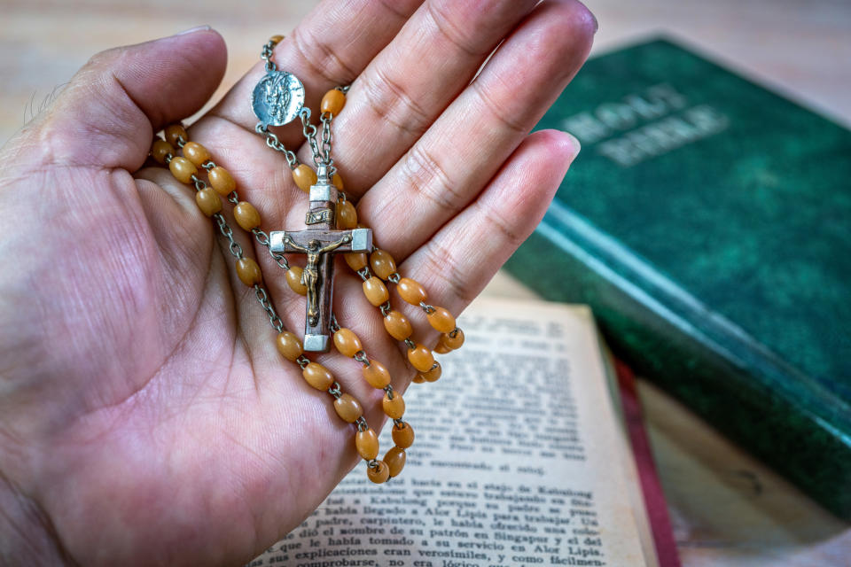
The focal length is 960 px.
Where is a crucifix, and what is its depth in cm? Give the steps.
Pixel: (320, 257)
Endpoints: (315, 351), (325, 166)
Apparent span = sqrt((325 - 315)^2 + (351 - 166)^2) = 185 px
True span ≈ 4.3 cm
Distance = focal length * true span / apparent span = 960 * 4.3 / 185 = 22.3 cm
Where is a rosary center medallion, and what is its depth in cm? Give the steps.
Pixel: (277, 98)
Endpoints: (261, 122), (293, 74)
Apparent span = sqrt((293 - 261)^2 + (122 - 74)^2) = 58 px
True span ≈ 1.4 cm
Distance = focal length * true span / apparent span = 960 * 1.4 / 58 = 23.2 cm
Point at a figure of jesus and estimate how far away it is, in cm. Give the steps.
Pixel: (314, 271)
Endpoints: (310, 324), (318, 241)
Apparent span = sqrt((318 - 310)^2 + (324 - 241)^2) = 83 px
True span ≈ 2.0 cm
Distance = focal length * true span / apparent span = 960 * 2.0 / 83 = 23.1 cm
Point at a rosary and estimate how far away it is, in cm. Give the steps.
Pixel: (321, 262)
Endpoints: (261, 57), (406, 457)
Apparent span = sqrt((406 - 261)^2 + (457 - 57)^2) = 425 px
True span ≈ 10.1 cm
Distance = focal length * true span / apparent span = 960 * 10.1 / 425 = 22.8 cm
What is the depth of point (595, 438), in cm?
25.7
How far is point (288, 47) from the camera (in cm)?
24.3
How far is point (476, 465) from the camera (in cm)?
24.8
